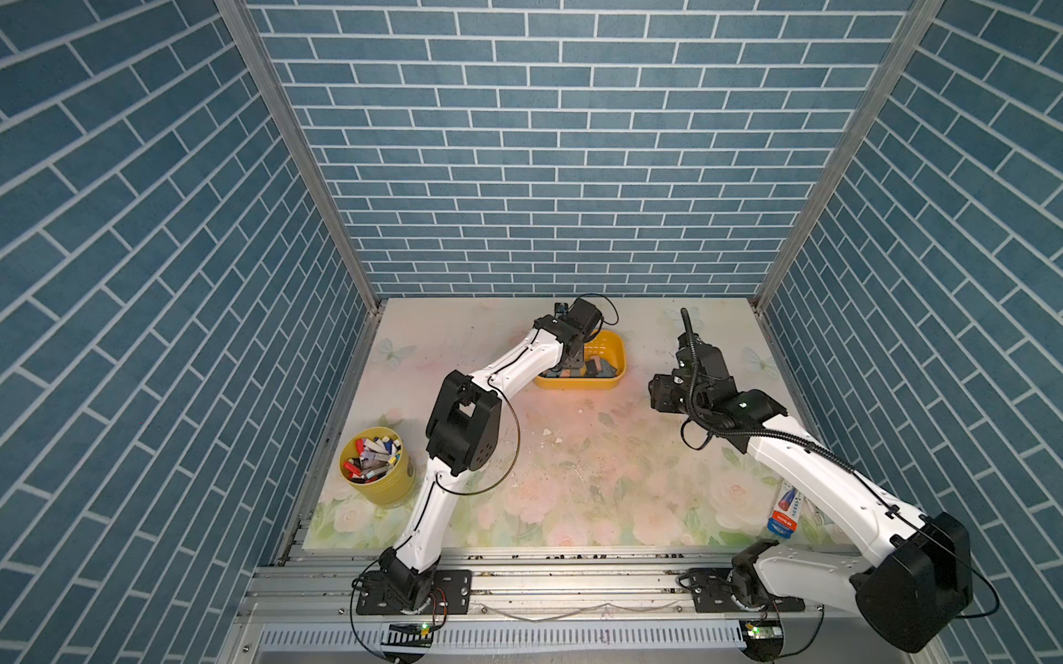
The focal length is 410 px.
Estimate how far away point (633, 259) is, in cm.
114.8
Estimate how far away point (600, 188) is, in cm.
98.2
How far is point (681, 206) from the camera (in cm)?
102.5
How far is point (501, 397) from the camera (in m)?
0.587
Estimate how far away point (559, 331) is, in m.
0.718
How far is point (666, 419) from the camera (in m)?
0.987
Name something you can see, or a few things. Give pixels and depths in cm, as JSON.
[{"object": "yellow cup of pens", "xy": [372, 460], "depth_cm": 80.6}]
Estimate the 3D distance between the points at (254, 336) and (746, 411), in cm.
86.4
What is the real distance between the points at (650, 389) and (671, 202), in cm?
49.4
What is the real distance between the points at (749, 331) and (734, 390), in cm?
63.6
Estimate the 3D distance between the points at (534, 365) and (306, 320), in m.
0.609
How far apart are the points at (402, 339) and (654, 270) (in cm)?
74.0
